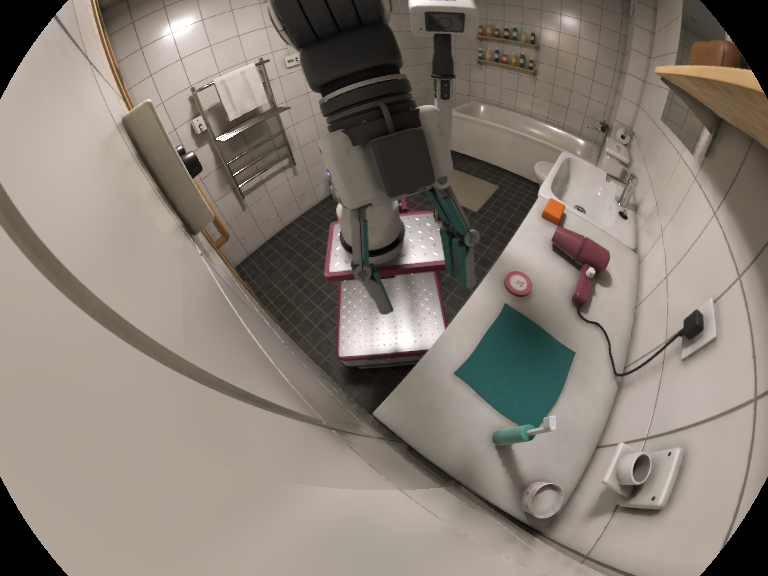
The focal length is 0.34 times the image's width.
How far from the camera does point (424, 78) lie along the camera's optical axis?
2240mm

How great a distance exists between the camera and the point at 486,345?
47.1 cm

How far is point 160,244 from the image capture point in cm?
7.5

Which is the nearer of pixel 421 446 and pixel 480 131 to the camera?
pixel 421 446

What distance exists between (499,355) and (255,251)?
6.778ft

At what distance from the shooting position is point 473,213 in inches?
77.45

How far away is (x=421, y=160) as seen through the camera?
134 millimetres

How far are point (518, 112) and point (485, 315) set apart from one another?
2.97m

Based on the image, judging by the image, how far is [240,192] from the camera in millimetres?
1542

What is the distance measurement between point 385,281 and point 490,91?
2708mm

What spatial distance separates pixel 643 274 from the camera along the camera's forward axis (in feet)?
1.57

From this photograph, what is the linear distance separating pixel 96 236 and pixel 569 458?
59.4 cm

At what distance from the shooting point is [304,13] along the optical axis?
82 millimetres

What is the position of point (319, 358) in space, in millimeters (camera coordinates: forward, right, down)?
(1401, -368, 402)

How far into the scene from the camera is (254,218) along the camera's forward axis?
1833mm

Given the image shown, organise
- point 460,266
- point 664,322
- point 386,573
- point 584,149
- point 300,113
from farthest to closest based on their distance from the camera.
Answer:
point 584,149 > point 300,113 > point 664,322 > point 460,266 > point 386,573

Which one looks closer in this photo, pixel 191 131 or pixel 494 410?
pixel 494 410

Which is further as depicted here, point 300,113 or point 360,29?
point 300,113

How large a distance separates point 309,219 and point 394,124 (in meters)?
2.17

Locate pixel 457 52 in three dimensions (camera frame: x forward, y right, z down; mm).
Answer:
(2045, 865, -2771)

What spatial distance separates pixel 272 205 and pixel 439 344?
1911 mm

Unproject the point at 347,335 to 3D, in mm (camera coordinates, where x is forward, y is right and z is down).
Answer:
(1206, -174, 226)

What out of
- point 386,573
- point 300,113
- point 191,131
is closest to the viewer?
point 386,573
